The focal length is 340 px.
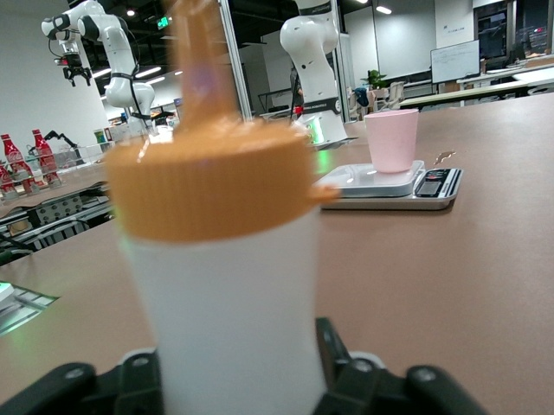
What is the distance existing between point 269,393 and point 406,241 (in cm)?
29.3

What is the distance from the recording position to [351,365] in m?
0.111

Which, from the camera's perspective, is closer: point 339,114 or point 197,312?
point 197,312

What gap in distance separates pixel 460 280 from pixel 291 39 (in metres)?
0.954

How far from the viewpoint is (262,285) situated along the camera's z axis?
9.0 cm

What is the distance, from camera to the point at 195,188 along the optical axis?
77 mm

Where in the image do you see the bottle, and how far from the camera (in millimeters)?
(228, 259), 84 millimeters

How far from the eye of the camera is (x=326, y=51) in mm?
1094

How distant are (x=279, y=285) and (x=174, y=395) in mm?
51

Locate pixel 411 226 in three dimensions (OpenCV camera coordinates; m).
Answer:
(0.154, 0.020, 0.390)

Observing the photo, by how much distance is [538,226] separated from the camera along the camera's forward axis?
13.12 inches

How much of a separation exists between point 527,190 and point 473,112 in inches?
37.07

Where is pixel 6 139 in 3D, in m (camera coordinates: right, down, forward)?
(-1.096, -0.279, 1.335)

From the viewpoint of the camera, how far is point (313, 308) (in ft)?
0.909

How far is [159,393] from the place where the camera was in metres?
0.093

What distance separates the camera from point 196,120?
86 mm

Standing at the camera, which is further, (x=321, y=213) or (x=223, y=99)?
(x=321, y=213)

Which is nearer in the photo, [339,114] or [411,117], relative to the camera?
[411,117]
